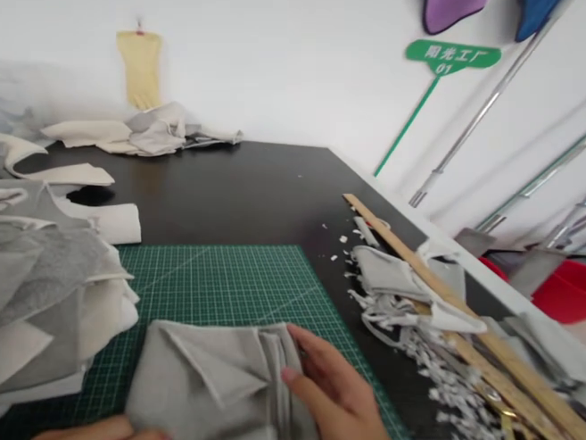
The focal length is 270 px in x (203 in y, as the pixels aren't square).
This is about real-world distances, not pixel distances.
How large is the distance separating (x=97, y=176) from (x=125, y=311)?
16.51 inches

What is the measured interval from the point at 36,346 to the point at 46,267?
0.275 ft

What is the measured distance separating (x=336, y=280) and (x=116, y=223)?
0.382 m

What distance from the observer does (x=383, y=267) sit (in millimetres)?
496

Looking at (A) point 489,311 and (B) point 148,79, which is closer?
(A) point 489,311

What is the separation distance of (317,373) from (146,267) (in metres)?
0.265

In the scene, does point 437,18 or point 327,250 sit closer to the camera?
point 327,250

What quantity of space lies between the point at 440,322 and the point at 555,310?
1.996 m

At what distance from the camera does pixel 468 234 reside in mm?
1551

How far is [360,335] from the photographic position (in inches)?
15.79

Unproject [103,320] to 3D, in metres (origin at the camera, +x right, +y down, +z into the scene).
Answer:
(-0.179, 0.128, 0.238)

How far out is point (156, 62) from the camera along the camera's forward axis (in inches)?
28.66

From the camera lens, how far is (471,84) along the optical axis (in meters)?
1.104

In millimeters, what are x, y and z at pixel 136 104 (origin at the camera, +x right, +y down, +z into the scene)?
(-569, -563, 852)

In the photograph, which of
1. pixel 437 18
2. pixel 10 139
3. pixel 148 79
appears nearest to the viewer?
pixel 10 139

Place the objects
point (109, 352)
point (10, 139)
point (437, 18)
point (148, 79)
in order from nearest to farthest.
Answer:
point (109, 352), point (10, 139), point (148, 79), point (437, 18)

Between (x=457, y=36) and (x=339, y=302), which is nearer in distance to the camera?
(x=339, y=302)

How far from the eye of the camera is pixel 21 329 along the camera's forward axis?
0.617 feet

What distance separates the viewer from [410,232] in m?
0.658

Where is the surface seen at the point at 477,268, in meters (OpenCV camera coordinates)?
(0.307, 0.107, 0.592)

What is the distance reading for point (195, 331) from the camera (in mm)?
300

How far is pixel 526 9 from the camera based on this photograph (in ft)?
2.835

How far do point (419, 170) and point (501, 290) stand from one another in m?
0.917
